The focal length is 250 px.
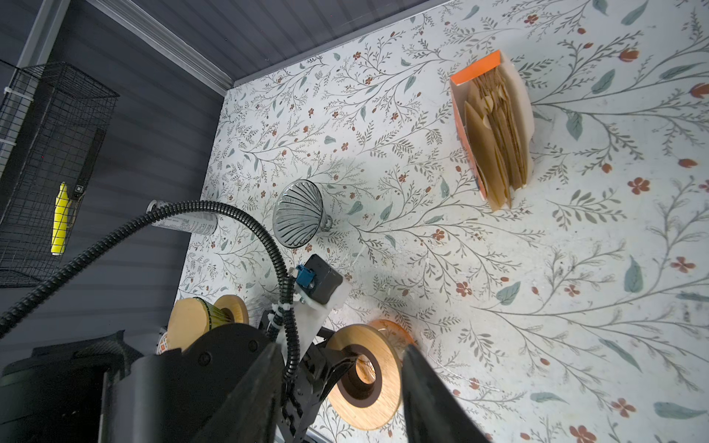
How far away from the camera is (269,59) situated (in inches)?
28.22

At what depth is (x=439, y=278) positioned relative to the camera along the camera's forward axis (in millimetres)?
351

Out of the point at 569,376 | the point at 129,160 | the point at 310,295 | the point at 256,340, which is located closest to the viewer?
the point at 256,340

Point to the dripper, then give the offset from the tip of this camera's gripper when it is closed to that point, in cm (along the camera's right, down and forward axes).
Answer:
(297, 212), offset (-8.0, -5.6, 36.4)

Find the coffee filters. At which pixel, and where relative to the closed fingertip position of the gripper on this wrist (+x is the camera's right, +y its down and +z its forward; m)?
[495,141], offset (0.170, -0.127, 0.178)

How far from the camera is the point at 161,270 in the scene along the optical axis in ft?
2.34

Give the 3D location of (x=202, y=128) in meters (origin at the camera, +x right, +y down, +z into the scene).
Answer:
(-0.441, -0.260, 0.786)

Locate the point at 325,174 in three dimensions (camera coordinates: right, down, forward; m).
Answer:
(-0.033, -0.079, 0.508)

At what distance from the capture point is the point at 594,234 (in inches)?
10.85

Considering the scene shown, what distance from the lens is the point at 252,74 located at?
0.79 metres

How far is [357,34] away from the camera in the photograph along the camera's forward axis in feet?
1.78

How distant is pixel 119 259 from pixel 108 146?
266 millimetres

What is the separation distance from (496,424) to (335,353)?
20.5 cm

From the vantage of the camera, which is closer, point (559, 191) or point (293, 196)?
point (559, 191)

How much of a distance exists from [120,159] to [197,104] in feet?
0.87

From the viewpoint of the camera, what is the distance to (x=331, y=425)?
1.280ft

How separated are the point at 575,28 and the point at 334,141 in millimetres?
382

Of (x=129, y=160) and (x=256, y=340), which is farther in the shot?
(x=129, y=160)

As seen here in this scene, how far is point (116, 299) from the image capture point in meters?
0.64
